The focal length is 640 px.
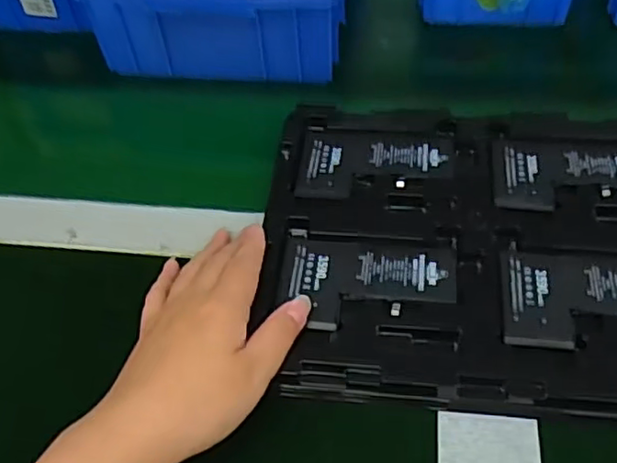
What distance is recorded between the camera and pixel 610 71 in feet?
1.883

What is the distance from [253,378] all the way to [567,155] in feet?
0.864

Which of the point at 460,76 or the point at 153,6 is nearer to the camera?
the point at 153,6

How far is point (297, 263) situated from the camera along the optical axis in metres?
0.384

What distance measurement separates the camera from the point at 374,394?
326 millimetres

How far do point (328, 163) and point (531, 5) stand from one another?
0.249 metres

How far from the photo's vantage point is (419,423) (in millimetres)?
323

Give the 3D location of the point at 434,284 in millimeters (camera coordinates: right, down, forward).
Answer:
(73, 31, 370)

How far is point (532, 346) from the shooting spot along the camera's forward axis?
1.109ft

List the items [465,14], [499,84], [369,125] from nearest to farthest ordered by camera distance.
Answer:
[369,125], [465,14], [499,84]

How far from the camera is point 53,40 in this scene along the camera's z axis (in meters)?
0.616

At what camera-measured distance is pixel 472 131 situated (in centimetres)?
44.7

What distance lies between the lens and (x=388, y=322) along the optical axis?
35.3 cm

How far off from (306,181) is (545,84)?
0.301 metres

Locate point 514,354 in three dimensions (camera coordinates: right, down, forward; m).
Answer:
(0.109, 0.065, 0.336)

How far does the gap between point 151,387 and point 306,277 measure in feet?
0.376

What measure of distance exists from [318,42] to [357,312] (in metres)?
0.235

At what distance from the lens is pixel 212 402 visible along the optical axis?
0.304 m

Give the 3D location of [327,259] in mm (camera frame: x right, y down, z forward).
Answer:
(11, 17, 386)

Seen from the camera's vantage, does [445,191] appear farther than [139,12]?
No

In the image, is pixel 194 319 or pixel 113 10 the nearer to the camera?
pixel 194 319

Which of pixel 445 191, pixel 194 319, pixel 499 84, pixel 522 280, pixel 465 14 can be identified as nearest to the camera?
pixel 194 319

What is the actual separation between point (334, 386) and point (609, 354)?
144mm
